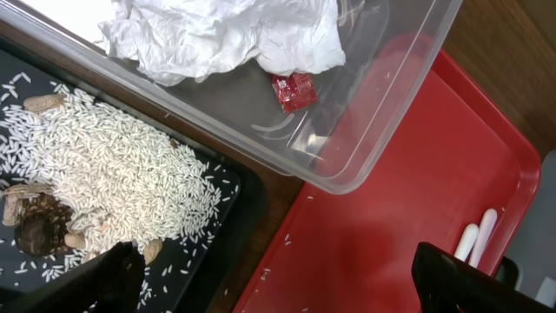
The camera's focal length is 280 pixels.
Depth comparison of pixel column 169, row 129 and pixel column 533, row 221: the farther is pixel column 533, row 221.
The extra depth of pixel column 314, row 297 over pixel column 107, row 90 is 8.5 cm.
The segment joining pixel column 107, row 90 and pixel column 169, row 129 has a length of 4.9 cm.
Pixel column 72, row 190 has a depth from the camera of 19.5 cm.
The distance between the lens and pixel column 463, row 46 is 30.8 cm.
